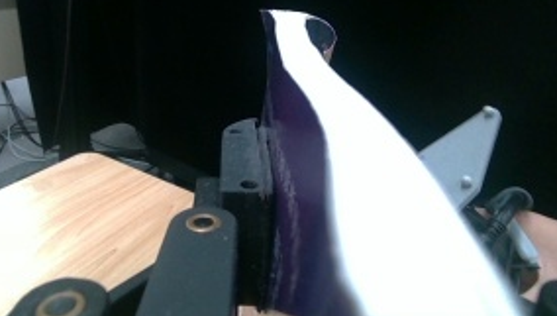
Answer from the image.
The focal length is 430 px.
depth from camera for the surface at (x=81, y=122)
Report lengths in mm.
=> 1459 millimetres from the camera.
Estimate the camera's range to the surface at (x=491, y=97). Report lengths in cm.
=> Maybe 95.8 centimetres.
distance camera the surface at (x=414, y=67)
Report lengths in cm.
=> Somewhere near 101.5 centimetres.
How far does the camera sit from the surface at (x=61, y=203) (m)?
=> Maybe 0.476 metres.
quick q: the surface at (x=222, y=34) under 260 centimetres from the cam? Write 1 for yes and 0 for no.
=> 1
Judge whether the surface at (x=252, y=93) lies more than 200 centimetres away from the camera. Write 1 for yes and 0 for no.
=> 0
